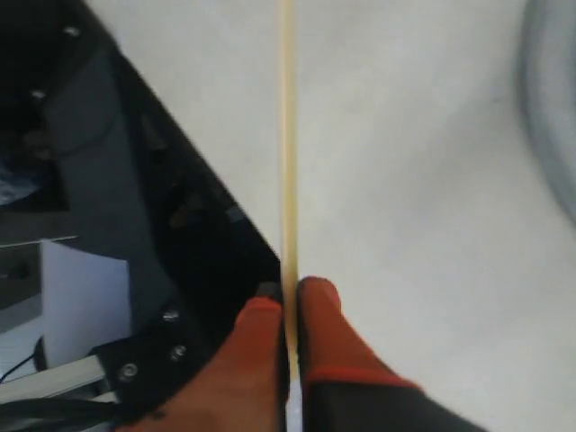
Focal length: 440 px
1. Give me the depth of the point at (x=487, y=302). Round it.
The depth is 24cm.
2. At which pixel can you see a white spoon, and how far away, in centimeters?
I can't see the white spoon here.
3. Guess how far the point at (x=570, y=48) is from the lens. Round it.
Roughly 22cm from the viewpoint.
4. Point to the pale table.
(x=423, y=226)
